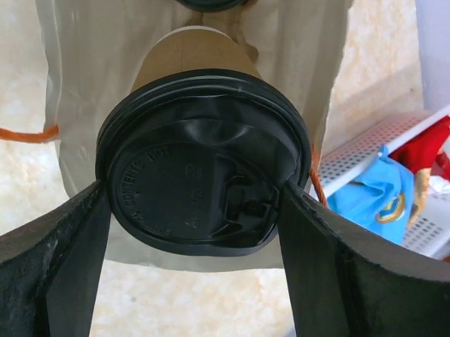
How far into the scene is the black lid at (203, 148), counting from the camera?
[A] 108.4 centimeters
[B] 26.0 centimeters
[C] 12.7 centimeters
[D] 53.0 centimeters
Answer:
[C] 12.7 centimeters
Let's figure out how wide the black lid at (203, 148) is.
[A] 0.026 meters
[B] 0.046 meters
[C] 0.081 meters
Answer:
[C] 0.081 meters
